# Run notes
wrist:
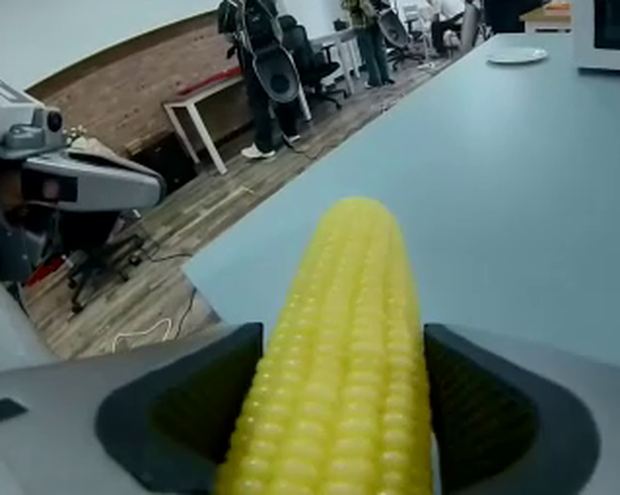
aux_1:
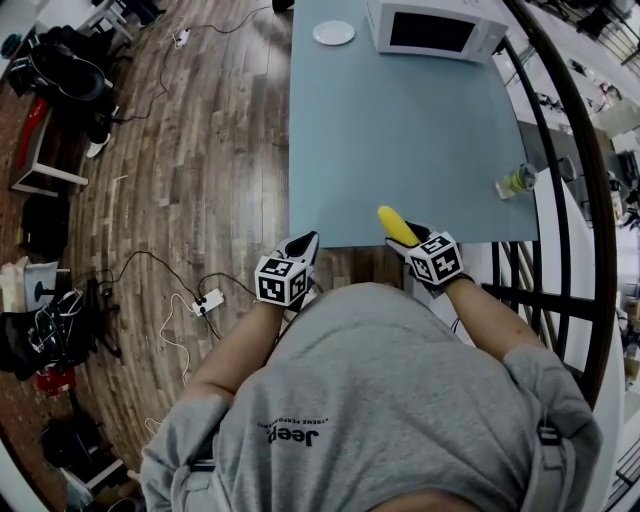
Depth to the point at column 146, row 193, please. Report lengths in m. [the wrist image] 0.2 m.
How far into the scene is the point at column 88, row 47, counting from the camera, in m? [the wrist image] 1.9 m.
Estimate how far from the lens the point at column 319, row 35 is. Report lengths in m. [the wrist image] 3.2 m.
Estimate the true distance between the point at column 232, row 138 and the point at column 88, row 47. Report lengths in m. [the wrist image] 1.8 m.
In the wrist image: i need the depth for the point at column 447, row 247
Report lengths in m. 0.2 m.
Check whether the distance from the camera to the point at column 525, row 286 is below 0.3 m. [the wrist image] Yes.
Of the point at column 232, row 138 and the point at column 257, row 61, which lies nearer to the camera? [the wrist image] The point at column 257, row 61.
